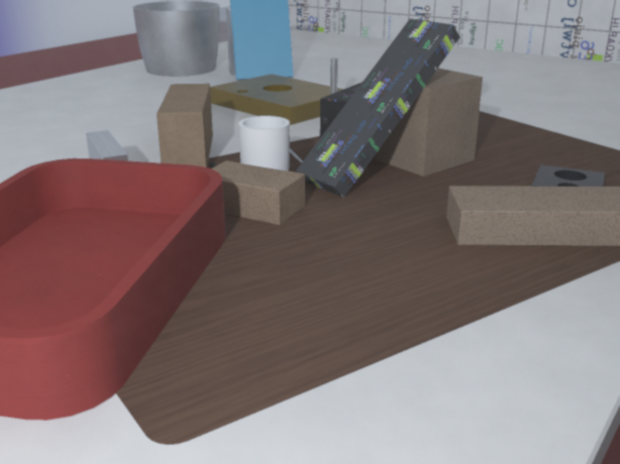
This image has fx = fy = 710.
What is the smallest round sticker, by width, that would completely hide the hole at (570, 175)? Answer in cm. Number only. 3.1
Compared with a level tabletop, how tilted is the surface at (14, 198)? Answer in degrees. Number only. 90
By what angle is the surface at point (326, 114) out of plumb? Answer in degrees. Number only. 0
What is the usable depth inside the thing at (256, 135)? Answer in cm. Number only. 5.9
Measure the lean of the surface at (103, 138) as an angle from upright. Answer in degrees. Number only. 90
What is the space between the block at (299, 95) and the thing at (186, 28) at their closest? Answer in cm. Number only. 15.6
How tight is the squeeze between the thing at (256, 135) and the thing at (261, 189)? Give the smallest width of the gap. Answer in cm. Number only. 1.6
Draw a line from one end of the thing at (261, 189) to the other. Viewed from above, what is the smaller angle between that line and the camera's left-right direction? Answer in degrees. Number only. 26
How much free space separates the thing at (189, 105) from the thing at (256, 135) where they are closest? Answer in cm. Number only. 4.4
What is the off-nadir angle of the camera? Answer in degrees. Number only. 66
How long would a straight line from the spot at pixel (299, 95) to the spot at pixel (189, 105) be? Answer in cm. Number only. 24.9
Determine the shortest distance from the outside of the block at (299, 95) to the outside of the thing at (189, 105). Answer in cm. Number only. 10.1
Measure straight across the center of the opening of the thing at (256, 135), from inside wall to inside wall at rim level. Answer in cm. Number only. 4.1
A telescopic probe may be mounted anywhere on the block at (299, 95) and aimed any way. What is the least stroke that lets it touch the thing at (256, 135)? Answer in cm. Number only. 18.6
